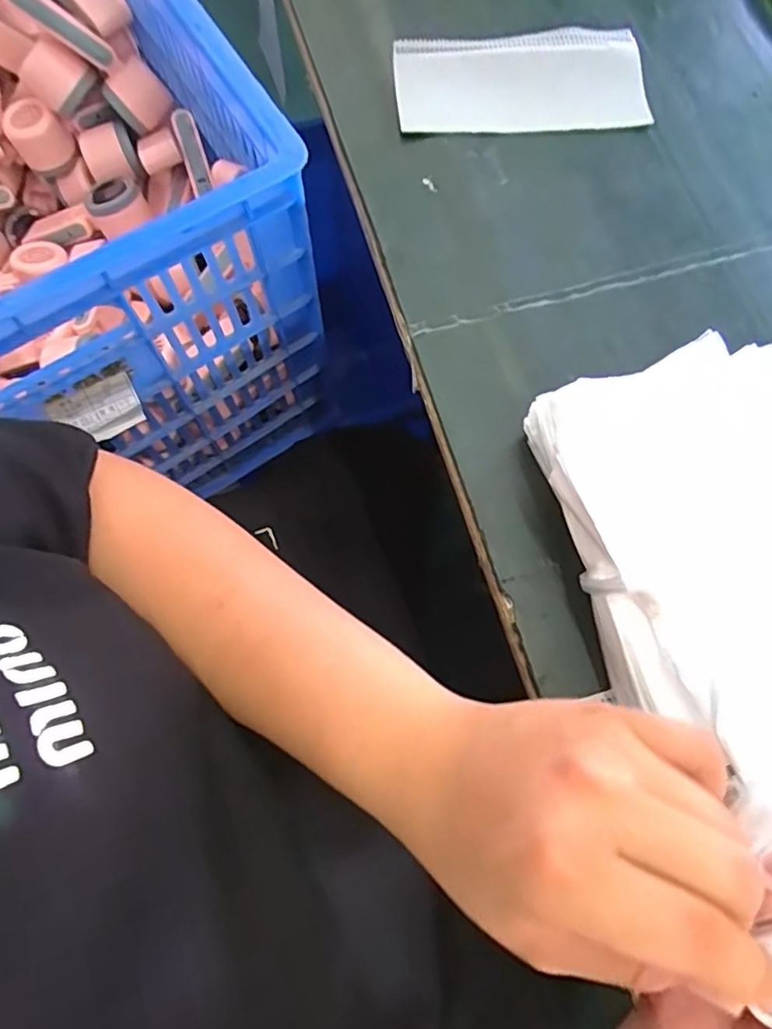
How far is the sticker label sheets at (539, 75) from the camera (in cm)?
49.1
